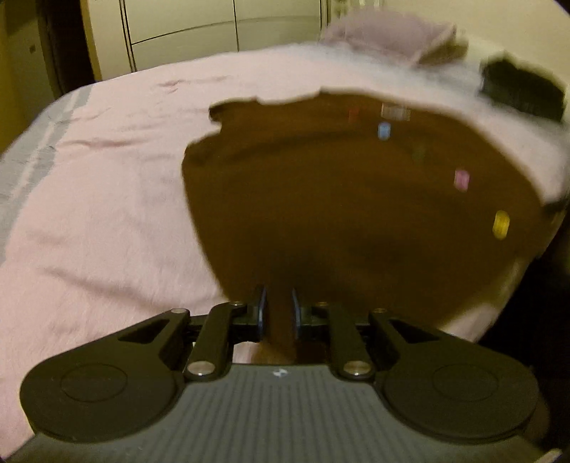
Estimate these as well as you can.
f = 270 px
Verify: the pink bedspread at x=106, y=199 has smaller depth from the camera than the brown knitted cardigan at x=338, y=199.
=> No
depth from camera for the surface at x=127, y=38
=> 46.0 inches
farther from camera: the lilac pillow at x=388, y=32 than the surface at x=100, y=132?
=> Yes
in the picture how much farther away the surface at x=381, y=82 is than the surface at x=420, y=357
=> 21.2 inches
whether the surface at x=402, y=355 is farther from the viewer than the surface at x=76, y=206
=> No
what depth is the surface at x=173, y=196 at
=> 10.3 inches
